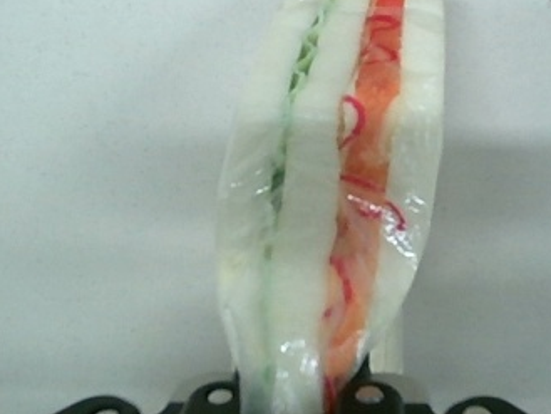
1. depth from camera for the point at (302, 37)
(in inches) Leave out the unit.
6.1
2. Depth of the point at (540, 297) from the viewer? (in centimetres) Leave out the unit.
24.6
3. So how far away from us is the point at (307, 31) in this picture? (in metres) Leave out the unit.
0.156
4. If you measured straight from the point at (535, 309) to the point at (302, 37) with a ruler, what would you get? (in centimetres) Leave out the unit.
15.5
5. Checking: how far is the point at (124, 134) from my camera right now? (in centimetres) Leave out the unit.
23.8
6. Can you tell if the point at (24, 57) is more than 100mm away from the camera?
yes
